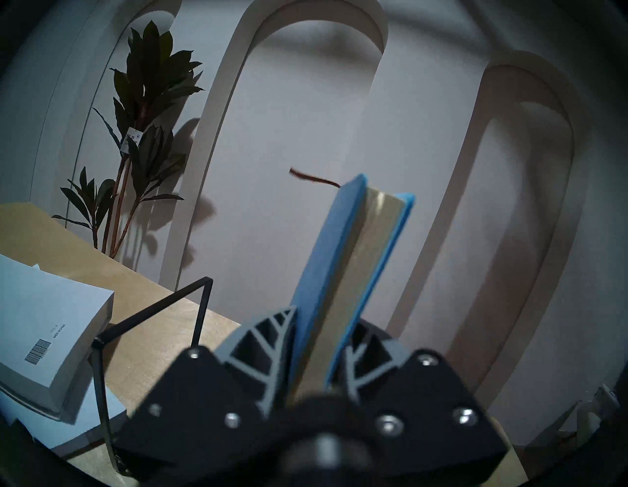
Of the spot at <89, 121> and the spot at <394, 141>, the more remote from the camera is the spot at <89, 121>.
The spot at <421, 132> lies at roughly 3.4 feet from the camera.
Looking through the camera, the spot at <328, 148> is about 4.2 feet away.
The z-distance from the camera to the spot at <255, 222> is 4.6 feet.
